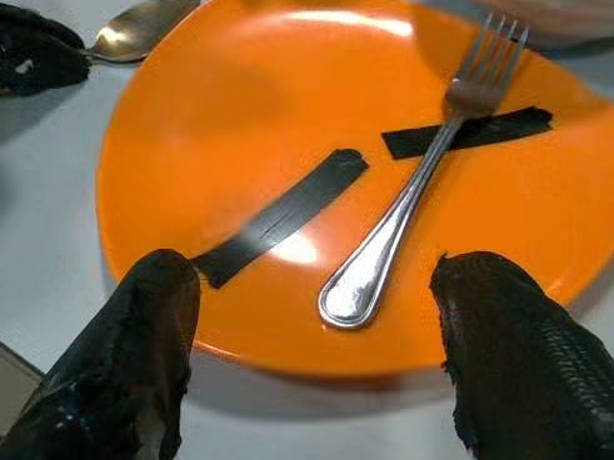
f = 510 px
Depth reading at the surface at 258,341, in centimeters?
Answer: 17.2 centimetres
Farther one, the surface at 480,165 or the surface at 338,314?
Answer: the surface at 480,165
How far does the surface at 25,170 sit from the surface at 258,341, in centimeters?
Answer: 13.4 centimetres
What's the distance from my viewpoint to the surface at 375,96, in centimeters?
Answer: 25.1 centimetres
Camera-to-surface at 270,413 range, in centimeters?
Answer: 16.5 centimetres
Report the point-to-point distance between the surface at 338,314 and the surface at 270,413. [centimeters]
Answer: 4.1 centimetres
Depth reading at the surface at 39,121, in centimeters?
Answer: 23.4 centimetres
